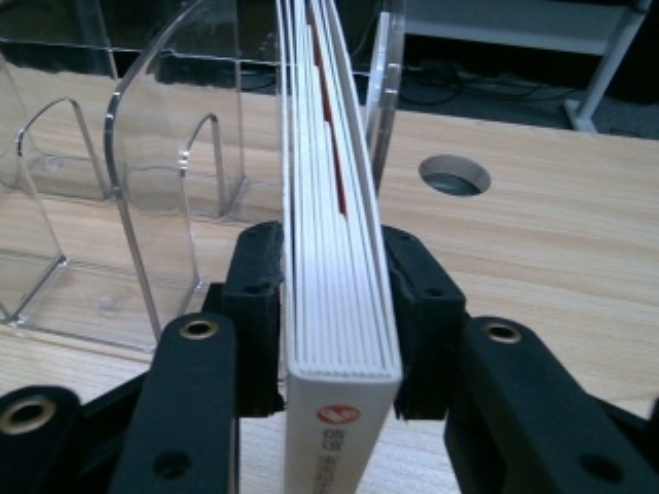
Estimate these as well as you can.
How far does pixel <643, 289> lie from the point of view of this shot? Its depth is about 26.2 cm.
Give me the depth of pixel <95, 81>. Close to 23.9 cm.
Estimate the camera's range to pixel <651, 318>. The depth is 24.7 cm.
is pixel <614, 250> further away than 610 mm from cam No
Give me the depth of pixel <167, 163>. I'd say 17.1 cm.
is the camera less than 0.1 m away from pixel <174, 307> No
